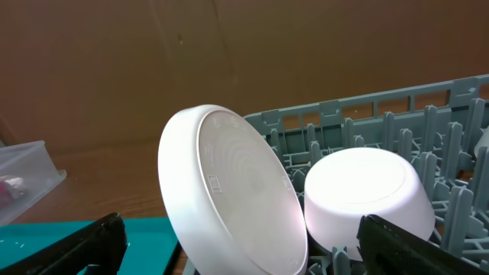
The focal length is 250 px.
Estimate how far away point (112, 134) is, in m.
0.733
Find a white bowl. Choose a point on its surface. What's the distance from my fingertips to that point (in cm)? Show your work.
Where the fingertips would meet: pixel (241, 227), depth ≈ 9.5 cm
White bowl: pixel (362, 182), depth ≈ 21.9 cm
Ahead = object depth − fingertip depth = 21.9 − 9.5 = 12.4 cm
Right of the fingertips ≈ 10.7 cm
Down from the fingertips ≈ 0.6 cm
Straight-line distance = √(ahead² + right² + down²) = √(12.4² + 10.7² + 0.6²) = 16.4 cm
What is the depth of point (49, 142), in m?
0.794
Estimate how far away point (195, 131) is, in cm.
18.1
